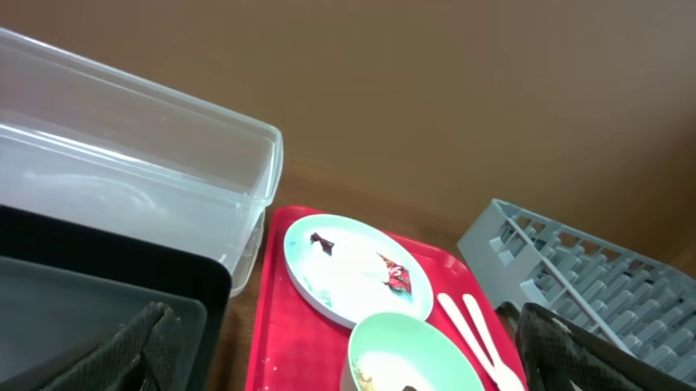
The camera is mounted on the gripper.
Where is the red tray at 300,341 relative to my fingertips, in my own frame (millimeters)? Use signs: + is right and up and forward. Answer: (-42, -177, 149)
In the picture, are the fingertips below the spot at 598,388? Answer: no
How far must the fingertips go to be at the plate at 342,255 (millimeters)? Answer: 329
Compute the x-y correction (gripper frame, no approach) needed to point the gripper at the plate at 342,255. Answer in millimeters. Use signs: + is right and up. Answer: (-8, -177)
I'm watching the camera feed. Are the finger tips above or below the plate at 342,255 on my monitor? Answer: below
